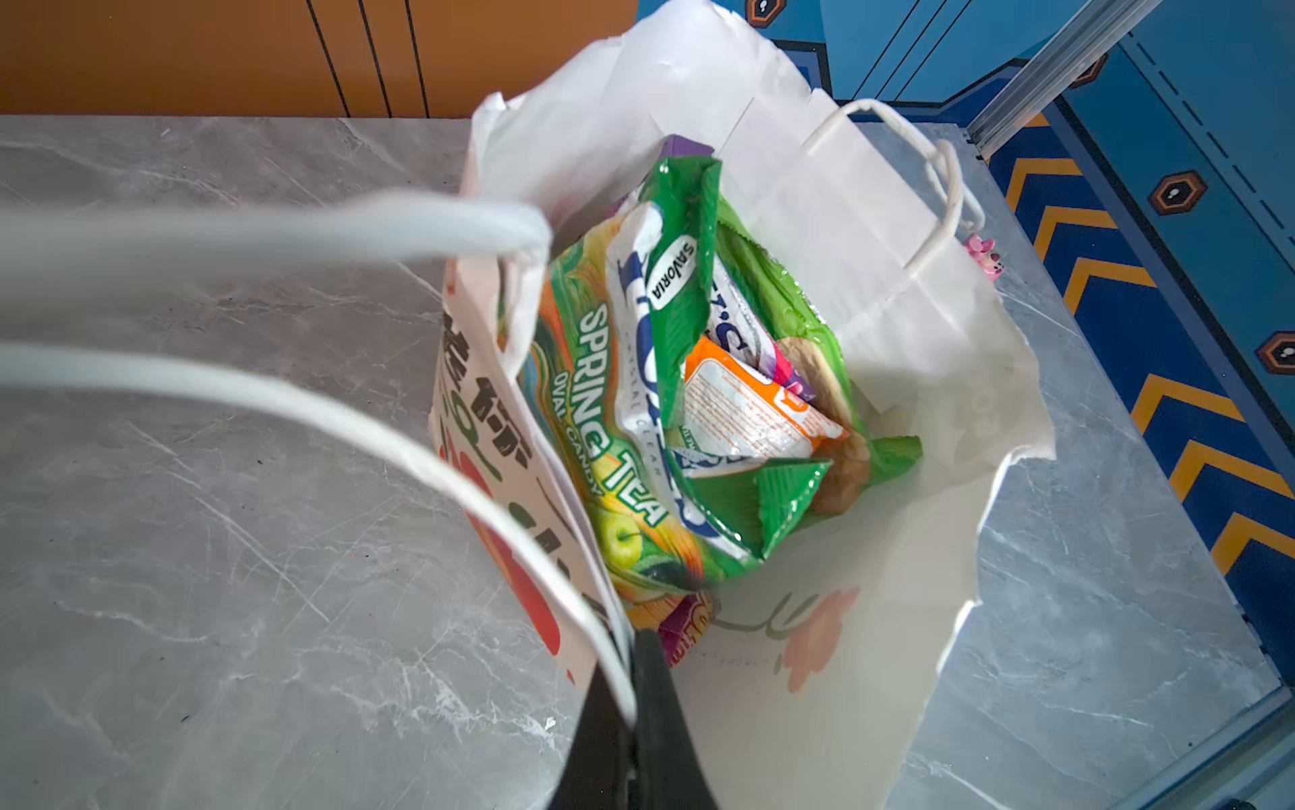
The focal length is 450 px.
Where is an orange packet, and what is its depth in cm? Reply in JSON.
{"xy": [744, 417], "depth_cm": 16.9}
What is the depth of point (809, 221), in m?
0.189
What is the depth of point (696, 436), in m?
0.173
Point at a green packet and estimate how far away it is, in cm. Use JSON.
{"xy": [690, 516], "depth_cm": 10.7}
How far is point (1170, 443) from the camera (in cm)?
56.5
